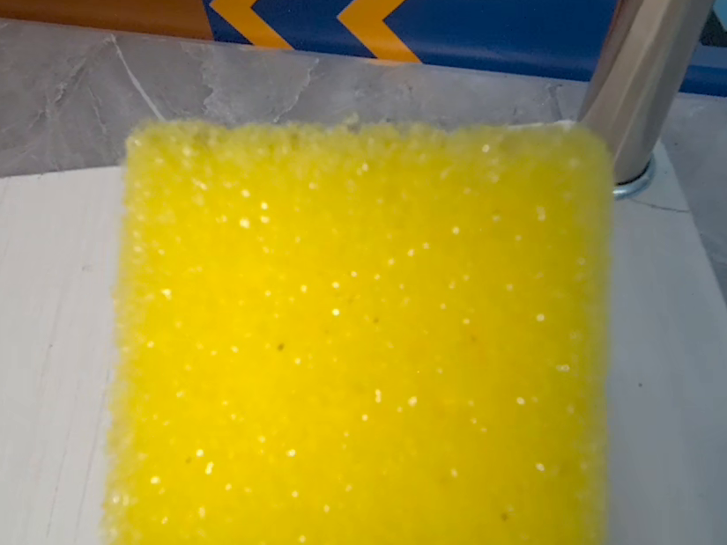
the surface at (691, 505)/the surface at (701, 308) closer to camera: surface at (691, 505)
est. distance the surface at (308, 362) to the surface at (496, 333) (m): 0.024
distance from camera to the surface at (315, 384) (m): 0.075
the surface at (496, 333) camera depth (m): 0.075
depth to the surface at (297, 418) (m): 0.075
